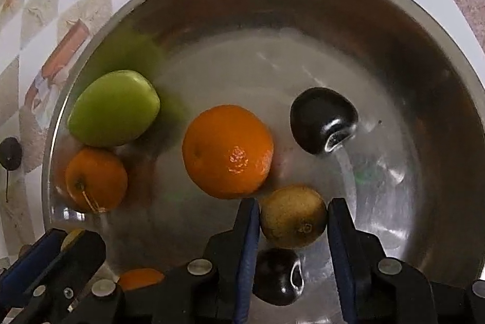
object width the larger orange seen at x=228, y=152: 39 mm
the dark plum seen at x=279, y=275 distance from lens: 120 mm
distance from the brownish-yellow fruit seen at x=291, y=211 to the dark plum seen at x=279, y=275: 30 mm
